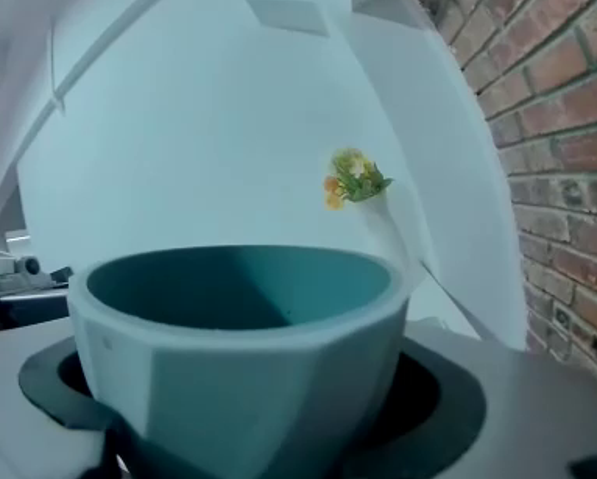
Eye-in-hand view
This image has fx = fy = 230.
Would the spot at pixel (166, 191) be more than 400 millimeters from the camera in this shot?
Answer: Yes.
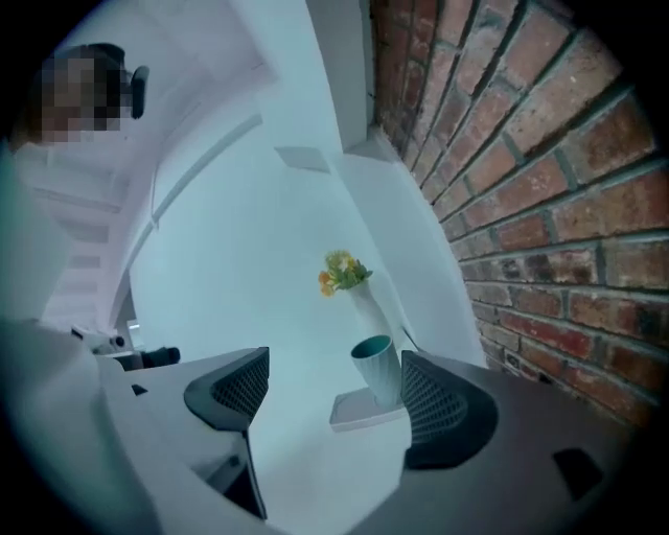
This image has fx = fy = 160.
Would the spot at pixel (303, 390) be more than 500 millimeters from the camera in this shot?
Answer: Yes.
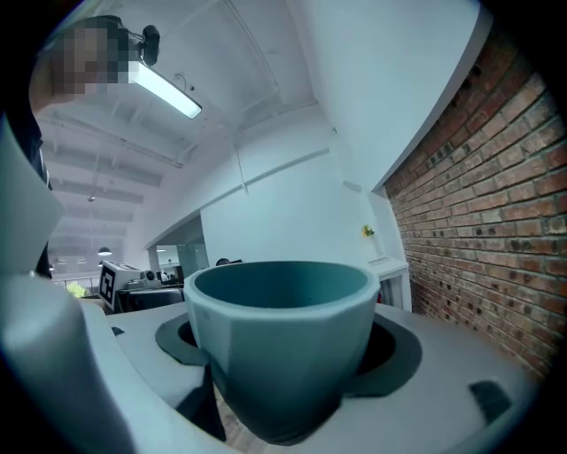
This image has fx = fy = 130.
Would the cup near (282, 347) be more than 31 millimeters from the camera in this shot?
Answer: Yes.
